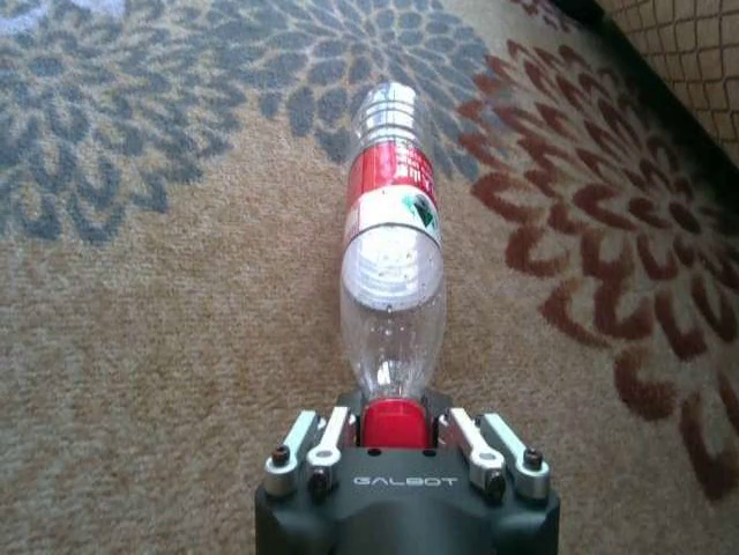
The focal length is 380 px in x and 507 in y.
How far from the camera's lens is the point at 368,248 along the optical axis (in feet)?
0.659

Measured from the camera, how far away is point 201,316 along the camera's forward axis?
0.213 m

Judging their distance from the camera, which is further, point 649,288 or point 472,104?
point 472,104

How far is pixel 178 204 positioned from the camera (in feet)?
0.811

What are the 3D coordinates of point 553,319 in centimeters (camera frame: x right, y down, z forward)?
(13.8, 2.1, 28.6)

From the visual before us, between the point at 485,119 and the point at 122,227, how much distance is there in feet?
1.134

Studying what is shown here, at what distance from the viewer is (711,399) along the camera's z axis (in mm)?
290

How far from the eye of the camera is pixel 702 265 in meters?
0.381

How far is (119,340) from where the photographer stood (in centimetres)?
19.5

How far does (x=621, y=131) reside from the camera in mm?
487

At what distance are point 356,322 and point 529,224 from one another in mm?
214

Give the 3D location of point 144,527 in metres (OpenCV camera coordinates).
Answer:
(-0.098, 0.079, 0.160)

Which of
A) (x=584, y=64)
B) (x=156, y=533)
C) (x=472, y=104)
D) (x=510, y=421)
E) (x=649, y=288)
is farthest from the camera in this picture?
(x=584, y=64)

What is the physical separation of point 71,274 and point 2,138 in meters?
0.099

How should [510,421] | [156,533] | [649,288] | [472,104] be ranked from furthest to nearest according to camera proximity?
[472,104], [649,288], [510,421], [156,533]

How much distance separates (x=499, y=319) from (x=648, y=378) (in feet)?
0.405

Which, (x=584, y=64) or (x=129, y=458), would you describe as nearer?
(x=129, y=458)

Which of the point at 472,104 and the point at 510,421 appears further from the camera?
the point at 472,104

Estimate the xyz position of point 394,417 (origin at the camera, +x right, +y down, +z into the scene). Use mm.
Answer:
(9, 45, 166)

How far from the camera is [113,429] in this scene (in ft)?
0.573

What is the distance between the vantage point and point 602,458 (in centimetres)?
23.7

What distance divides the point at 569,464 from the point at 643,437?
0.069 metres

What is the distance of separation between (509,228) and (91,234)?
30.5 centimetres
